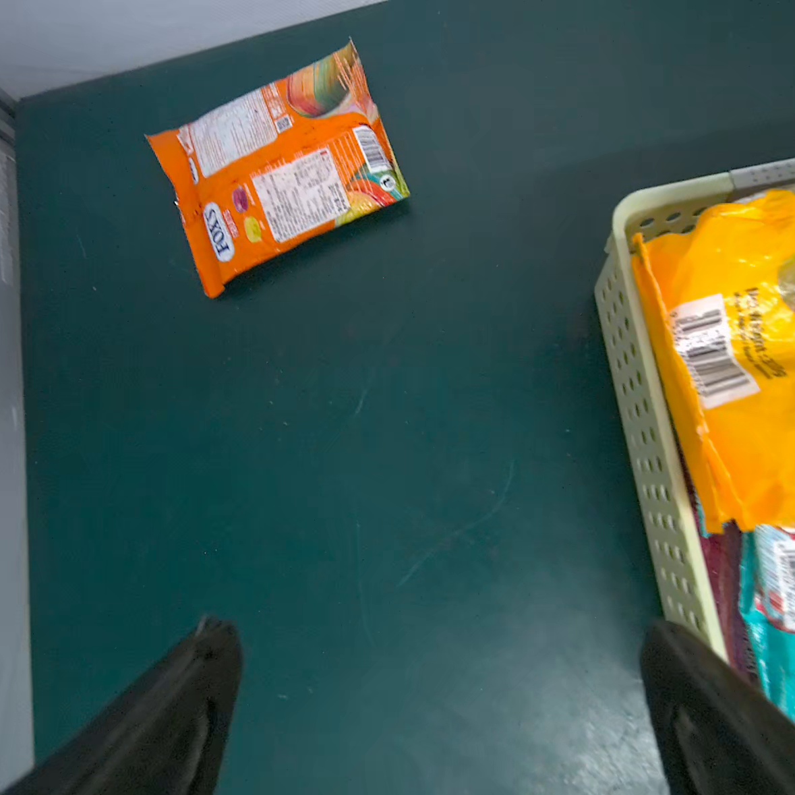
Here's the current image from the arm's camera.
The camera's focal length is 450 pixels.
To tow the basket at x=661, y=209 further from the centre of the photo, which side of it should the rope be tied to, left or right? right
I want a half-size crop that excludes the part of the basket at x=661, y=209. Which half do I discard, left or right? right
